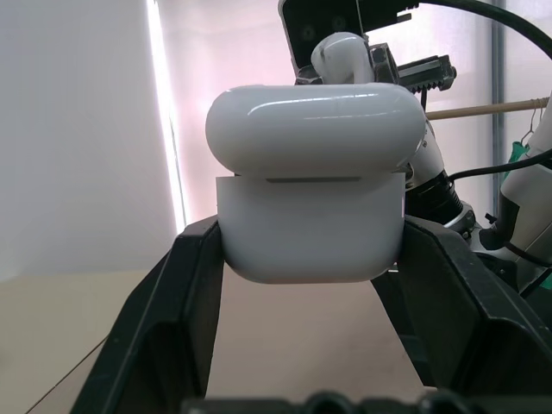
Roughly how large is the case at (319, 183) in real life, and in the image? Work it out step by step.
Physical span ≈ 4.9 cm
Opposite edges: (217, 186), (406, 181)
Span in the image = √((406 - 217)² + (186 - 181)²) = 189 px
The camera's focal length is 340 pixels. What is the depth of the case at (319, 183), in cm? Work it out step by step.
Distance from the camera = focal length · physical span / span in the image = 340 · 4.9 / 189 = 8.8 cm
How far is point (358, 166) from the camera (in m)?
0.08
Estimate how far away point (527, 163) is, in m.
0.28
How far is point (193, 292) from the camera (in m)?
0.06
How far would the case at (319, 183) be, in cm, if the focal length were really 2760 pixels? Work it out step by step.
Distance from the camera = focal length · physical span / span in the image = 2760 · 4.9 / 189 = 71.6 cm
